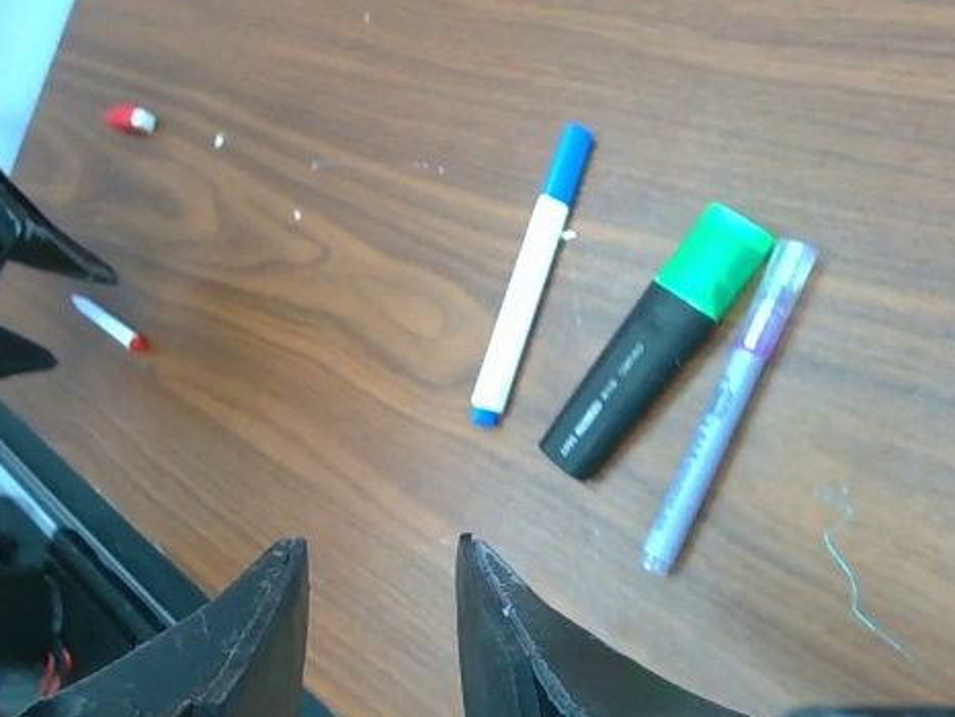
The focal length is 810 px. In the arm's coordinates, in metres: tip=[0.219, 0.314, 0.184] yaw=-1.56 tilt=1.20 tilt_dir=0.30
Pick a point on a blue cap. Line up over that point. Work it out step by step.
Blue cap: pixel (576, 144)
Spot straight below the gripper: (666, 597)
Gap right in the picture ≈ -0.015 m
Gap up in the picture ≈ 0.175 m
Picture right, in the arm's axes = (cos(yaw), sin(yaw)) = (cos(-1.56), sin(-1.56)) = (0.011, -1.000)
Picture up, in the arm's axes = (-sin(yaw), cos(yaw)) = (1.000, 0.011)
Move = gap right · picture right + gap up · picture up = -0.015 · (0.011, -1.000) + 0.175 · (1.000, 0.011) = (0.175, 0.017) m
Goal = tip + move = (0.219, 0.314) + (0.175, 0.017) = (0.394, 0.331) m
Distance to move = √(0.175² + 0.017²) = 0.176 m
Already lined up (within 0.02 m)? 0.176 ≥ 0.02, so no
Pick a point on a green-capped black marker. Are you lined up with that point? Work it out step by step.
Green-capped black marker: pixel (722, 252)
Spot straight below the gripper: (666, 597)
Gap right in the picture ≈ 0.035 m
Gap up in the picture ≈ 0.112 m
Picture right, in the arm's axes = (cos(yaw), sin(yaw)) = (cos(-1.56), sin(-1.56)) = (0.011, -1.000)
Picture up, in the arm's axes = (-sin(yaw), cos(yaw)) = (1.000, 0.011)
Move = gap right · picture right + gap up · picture up = 0.035 · (0.011, -1.000) + 0.112 · (1.000, 0.011) = (0.112, -0.034) m
Goal = tip + move = (0.219, 0.314) + (0.112, -0.034) = (0.331, 0.280) m
Distance to move = √(0.112² + (-0.034)²) = 0.117 m
Lined up (within 0.02 m)? 0.117 ≥ 0.02, so no
